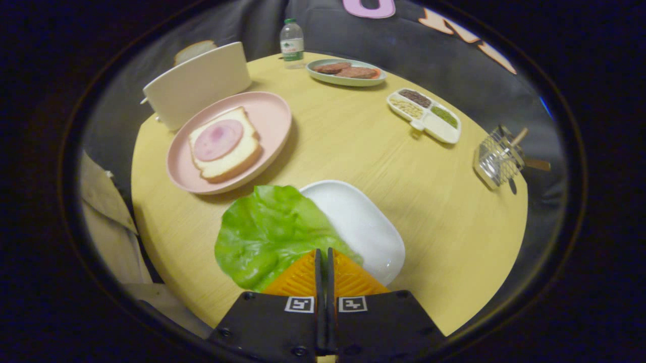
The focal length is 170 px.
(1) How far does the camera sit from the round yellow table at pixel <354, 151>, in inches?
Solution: 8.7 inches
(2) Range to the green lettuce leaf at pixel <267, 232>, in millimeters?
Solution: 142 millimeters
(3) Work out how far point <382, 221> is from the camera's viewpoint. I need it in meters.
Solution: 0.164 meters
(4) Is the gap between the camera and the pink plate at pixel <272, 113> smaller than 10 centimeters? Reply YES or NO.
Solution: NO
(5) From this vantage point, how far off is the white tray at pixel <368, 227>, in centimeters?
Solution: 16.3 centimeters
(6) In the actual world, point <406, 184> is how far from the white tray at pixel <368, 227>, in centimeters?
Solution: 9.0 centimeters
